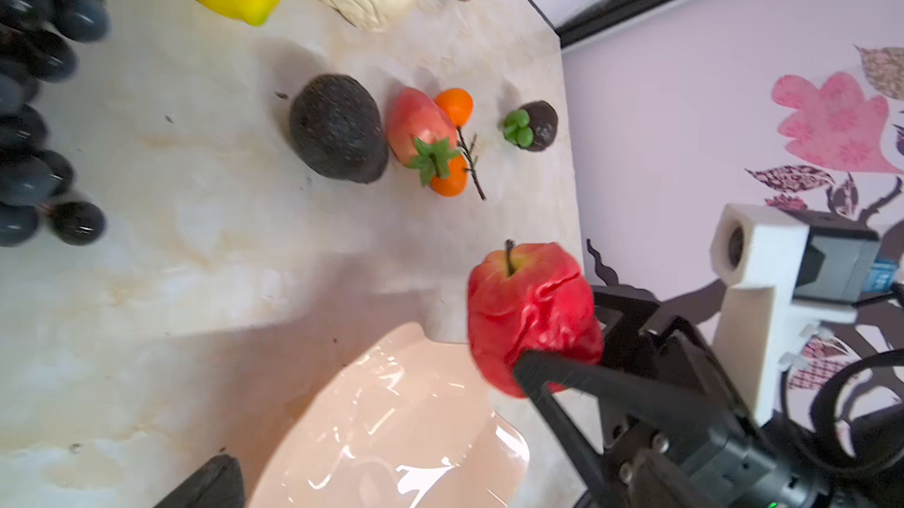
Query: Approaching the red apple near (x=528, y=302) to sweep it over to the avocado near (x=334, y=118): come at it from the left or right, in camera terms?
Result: Right.
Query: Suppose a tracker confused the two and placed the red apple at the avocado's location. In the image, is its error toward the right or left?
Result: Left.
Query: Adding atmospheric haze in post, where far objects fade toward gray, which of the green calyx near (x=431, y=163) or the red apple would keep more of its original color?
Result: The red apple.
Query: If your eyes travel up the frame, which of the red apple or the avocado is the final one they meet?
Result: The avocado.
